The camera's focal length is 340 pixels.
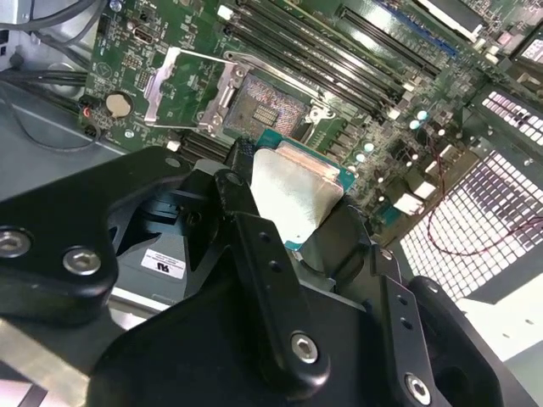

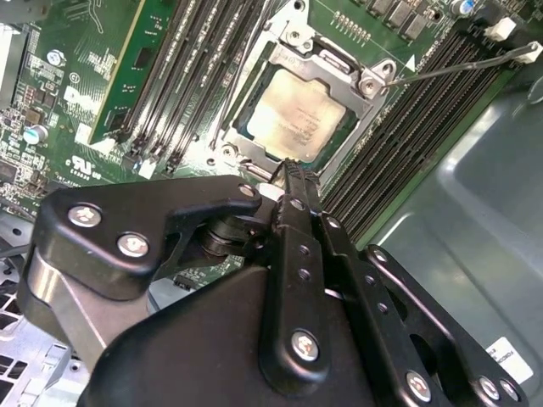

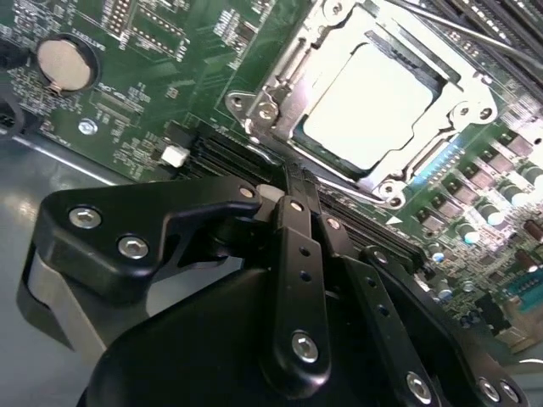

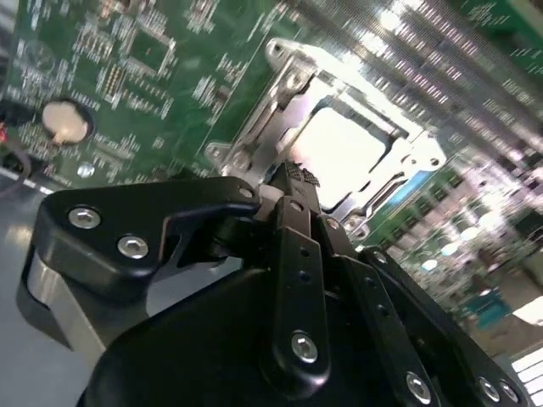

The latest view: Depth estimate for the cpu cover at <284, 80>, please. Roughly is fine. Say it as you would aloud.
Fourteen centimetres
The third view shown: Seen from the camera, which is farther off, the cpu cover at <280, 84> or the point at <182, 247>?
The cpu cover at <280, 84>
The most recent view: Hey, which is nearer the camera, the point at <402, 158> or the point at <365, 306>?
The point at <365, 306>
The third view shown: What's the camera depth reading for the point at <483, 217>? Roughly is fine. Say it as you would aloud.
Seventeen centimetres
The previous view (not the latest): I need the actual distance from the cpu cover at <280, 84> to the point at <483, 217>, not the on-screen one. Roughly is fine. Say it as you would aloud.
Twelve centimetres
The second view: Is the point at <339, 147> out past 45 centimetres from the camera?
No
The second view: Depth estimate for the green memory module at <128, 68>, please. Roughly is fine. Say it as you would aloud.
Fifteen centimetres
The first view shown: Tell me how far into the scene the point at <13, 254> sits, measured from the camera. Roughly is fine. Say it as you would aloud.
Five centimetres
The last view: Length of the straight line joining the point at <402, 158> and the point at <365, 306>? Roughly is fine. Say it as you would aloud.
Ten centimetres
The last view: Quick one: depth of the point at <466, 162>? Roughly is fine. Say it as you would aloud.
Seventeen centimetres
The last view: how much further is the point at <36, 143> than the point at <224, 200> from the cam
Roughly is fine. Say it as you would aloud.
Six centimetres
